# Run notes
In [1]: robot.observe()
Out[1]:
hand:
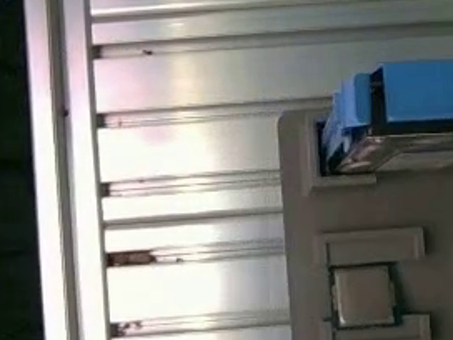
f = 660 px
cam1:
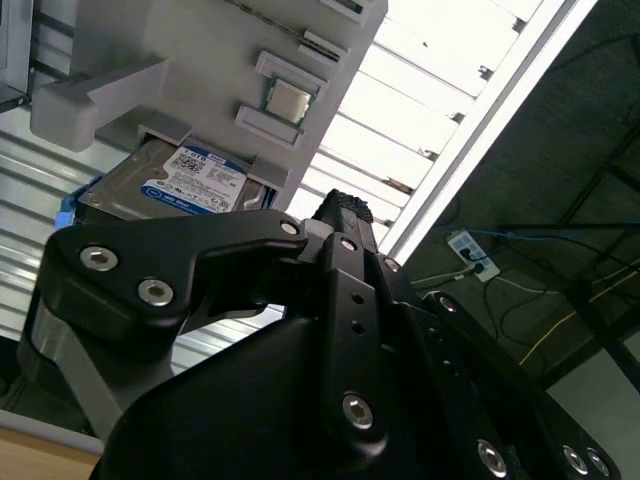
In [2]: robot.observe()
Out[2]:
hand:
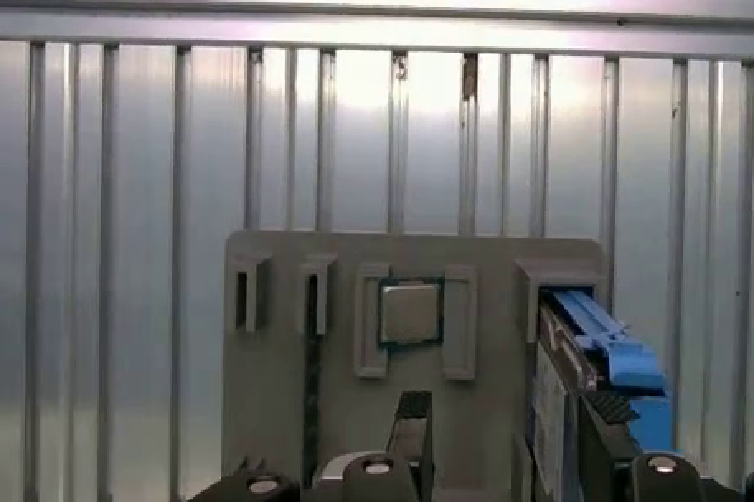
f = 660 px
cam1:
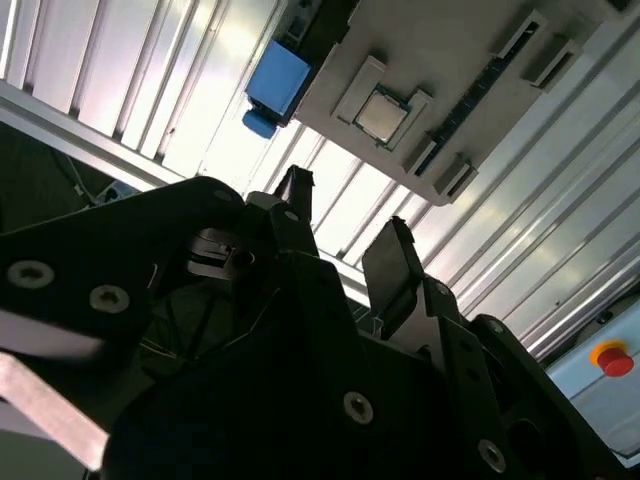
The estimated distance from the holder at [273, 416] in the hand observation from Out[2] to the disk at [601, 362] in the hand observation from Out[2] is 213 millimetres.
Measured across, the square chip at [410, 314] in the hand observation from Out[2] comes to 32 millimetres.
